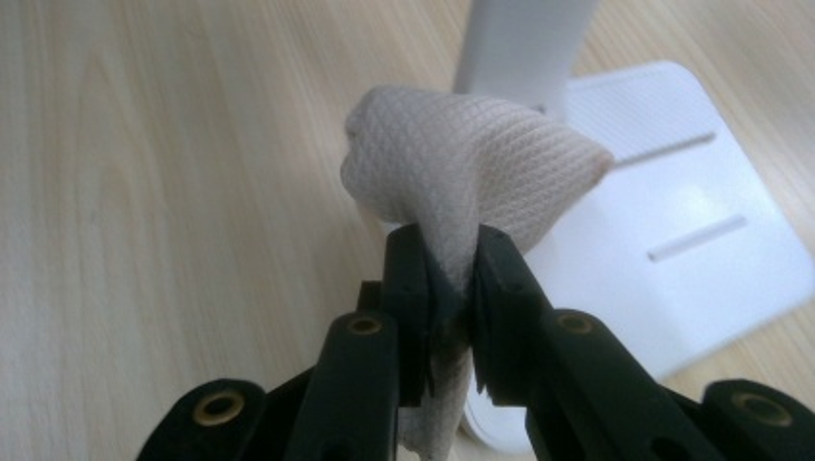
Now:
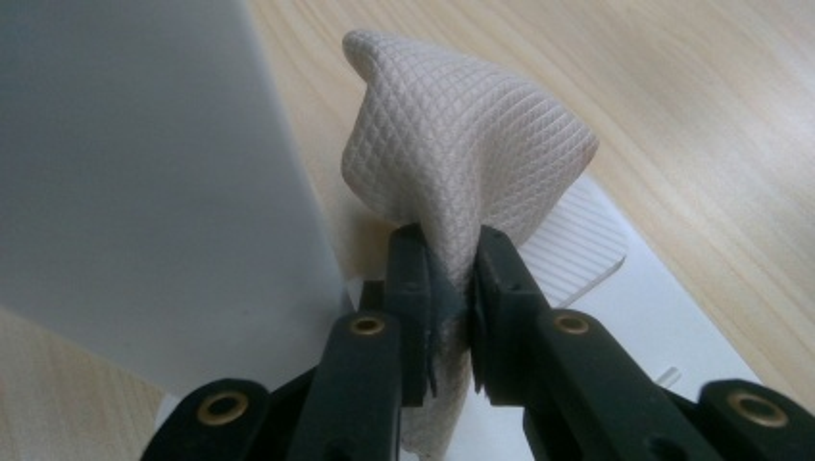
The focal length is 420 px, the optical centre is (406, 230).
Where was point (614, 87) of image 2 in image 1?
[708, 32]
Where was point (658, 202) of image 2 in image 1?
[732, 121]
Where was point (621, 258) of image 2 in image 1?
[714, 131]
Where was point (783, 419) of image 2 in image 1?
on the gripper
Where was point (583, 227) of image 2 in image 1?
[689, 103]
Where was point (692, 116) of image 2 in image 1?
[767, 69]
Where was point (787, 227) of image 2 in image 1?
out of view
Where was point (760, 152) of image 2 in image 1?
out of view
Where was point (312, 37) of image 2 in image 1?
out of view
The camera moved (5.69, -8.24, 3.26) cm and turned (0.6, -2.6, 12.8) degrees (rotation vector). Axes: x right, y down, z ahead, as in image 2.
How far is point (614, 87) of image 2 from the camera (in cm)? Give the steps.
In image 1: (708, 32)
Lens distortion: small
Without the rotation = (708, 32) rotated by (-0.6, 2.6, -12.8) degrees = (683, -34)
Shift in y = -34 − 87 = -121 px
Pixels from centre = -34 − 230 = -264 px
Depth = (focal length × move down − pixels from centre × move ahead) / shift = (420 × (-8.24) − (-264) × 3.26) / (-121) = (-3460.8 − (-860.64)) / (-121) = -2600.16 / (-121) = 21.5 cm
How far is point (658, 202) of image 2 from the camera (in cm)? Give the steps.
In image 1: (732, 121)
Lens distortion: small
Without the rotation = (732, 121) rotated by (-0.6, 2.6, -12.8) degrees = (729, 48)
Shift in y = 48 − 202 = -154 px
Pixels from centre = 48 − 230 = -182 px
Depth = (focal length × move down − pixels from centre × move ahead) / shift = (420 × (-8.24) − (-182) × 3.26) / (-154) = (-3460.8 − (-593.32)) / (-154) = -2867.48 / (-154) = 18.6 cm
